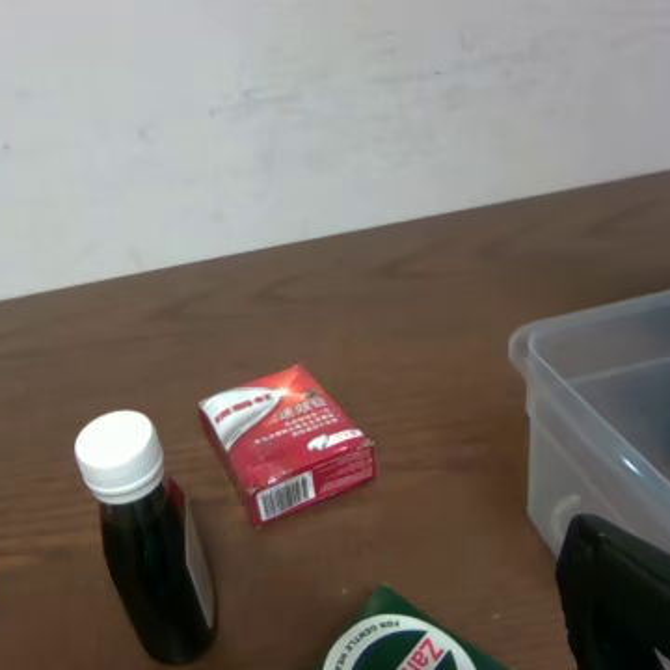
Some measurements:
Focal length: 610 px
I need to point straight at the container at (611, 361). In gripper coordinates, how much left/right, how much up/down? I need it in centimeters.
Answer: 15.4 cm to the right and 5.2 cm down
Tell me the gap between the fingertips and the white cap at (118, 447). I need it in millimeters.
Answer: 135 mm
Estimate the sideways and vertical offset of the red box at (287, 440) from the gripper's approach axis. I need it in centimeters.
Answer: 1.6 cm to the right and 11.8 cm down
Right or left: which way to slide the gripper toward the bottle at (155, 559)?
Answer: left
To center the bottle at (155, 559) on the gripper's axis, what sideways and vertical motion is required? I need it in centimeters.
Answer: 3.9 cm to the left and 10.6 cm down
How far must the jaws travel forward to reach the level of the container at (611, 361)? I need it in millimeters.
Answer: 159 mm
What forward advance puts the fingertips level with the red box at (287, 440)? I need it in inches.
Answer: 7.6 in
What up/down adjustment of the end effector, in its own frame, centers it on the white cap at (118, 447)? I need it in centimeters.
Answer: 6.1 cm down
